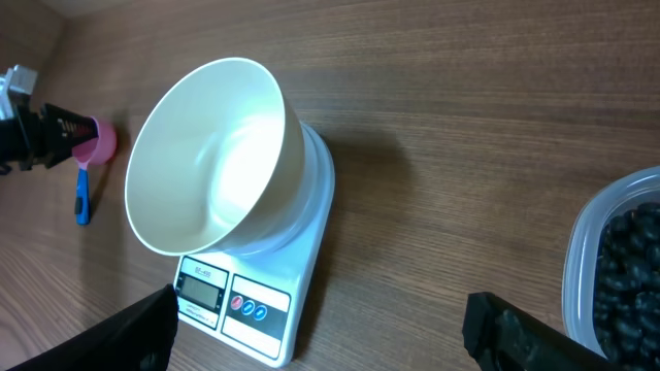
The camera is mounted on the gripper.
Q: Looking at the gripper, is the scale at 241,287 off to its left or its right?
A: left
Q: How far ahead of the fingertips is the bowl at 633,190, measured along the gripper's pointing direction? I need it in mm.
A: around 71 millimetres
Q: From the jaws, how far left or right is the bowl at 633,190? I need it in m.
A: right 0.145 metres
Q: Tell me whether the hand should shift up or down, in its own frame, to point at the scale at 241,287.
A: down
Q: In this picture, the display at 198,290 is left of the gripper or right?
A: left
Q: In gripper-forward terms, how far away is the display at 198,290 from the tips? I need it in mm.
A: around 182 millimetres
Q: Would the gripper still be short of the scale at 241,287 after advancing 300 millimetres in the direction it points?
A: no
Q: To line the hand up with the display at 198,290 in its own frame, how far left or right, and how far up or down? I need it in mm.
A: left 127 millimetres, down 159 millimetres
